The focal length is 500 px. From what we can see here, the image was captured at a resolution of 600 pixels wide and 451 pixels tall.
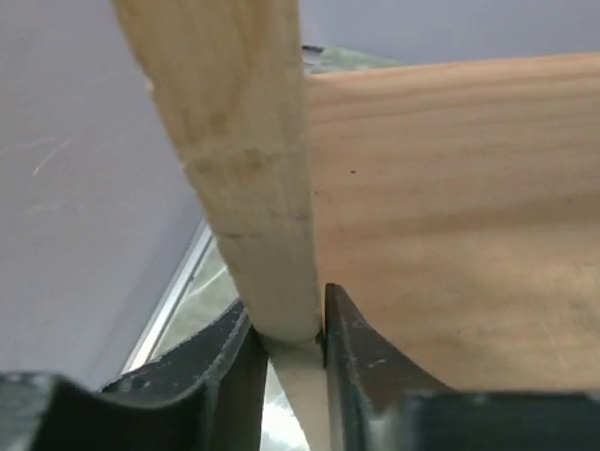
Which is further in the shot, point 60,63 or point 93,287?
point 93,287

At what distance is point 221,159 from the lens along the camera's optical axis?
6.9 cm

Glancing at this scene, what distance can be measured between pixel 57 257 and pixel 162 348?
0.144m

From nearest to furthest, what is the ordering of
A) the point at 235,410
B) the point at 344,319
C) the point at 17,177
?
the point at 235,410 → the point at 344,319 → the point at 17,177

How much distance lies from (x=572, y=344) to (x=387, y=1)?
0.472m

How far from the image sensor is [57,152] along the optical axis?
318mm

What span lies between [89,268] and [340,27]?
0.403 metres

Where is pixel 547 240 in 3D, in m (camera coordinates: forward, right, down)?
(0.196, 0.099, 0.006)

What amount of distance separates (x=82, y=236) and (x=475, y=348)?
0.952ft

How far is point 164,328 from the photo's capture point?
0.462 meters

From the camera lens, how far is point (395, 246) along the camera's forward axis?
20.3cm

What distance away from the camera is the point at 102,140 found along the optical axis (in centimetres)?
35.4

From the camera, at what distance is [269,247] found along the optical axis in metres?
0.085

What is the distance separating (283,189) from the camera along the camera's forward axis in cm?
7.4

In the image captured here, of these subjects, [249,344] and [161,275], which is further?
[161,275]

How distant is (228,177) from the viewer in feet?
0.234

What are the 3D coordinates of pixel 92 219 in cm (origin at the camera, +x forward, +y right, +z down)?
(36.8, -15.1, -0.4)

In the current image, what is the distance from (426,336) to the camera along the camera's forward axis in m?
0.181

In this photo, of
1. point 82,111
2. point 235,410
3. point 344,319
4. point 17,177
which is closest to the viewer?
point 235,410

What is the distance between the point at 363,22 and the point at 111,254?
38.6cm

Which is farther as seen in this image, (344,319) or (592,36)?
(592,36)

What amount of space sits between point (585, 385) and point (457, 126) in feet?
0.405

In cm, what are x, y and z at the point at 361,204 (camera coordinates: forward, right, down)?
(21.6, 2.7, -0.9)
